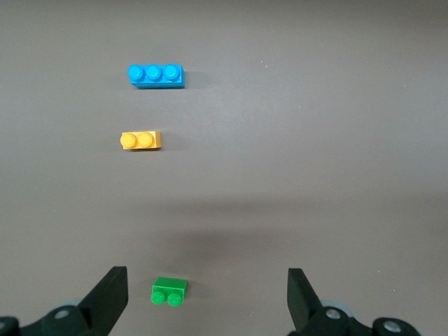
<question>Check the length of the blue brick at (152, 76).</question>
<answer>9.6 cm</answer>
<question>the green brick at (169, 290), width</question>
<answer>6.4 cm</answer>
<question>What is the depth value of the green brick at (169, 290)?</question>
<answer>52.4 cm</answer>
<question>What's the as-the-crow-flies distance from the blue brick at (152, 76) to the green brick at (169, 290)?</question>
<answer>40.1 cm</answer>
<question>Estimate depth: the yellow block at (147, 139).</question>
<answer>49.0 cm</answer>
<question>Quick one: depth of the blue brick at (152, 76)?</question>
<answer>47.9 cm</answer>
